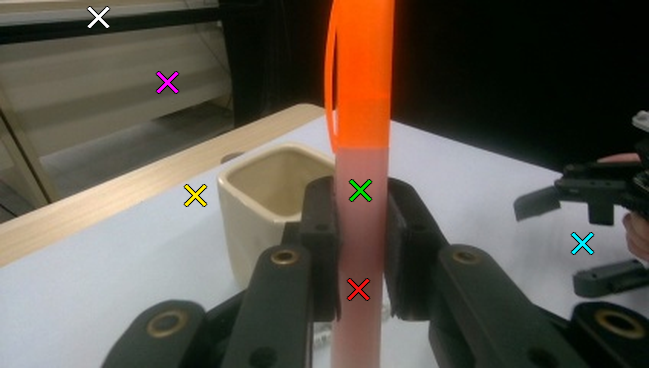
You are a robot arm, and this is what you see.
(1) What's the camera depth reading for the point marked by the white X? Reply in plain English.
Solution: 37.8 inches from the camera.
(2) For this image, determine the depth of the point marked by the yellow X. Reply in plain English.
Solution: Looks like 15.1 inches.
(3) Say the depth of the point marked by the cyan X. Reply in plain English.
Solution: Depth: 13.9 inches.
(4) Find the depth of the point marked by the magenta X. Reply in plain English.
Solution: That's 60.9 inches.
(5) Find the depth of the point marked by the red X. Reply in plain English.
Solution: Its depth is about 3.6 inches.
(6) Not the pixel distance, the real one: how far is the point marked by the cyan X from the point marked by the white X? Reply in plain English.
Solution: About 49.0 inches, straight-line.
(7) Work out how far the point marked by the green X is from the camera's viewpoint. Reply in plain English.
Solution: The depth is 3.5 inches.
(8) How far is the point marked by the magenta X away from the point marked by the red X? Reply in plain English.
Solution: 67.4 inches or so.
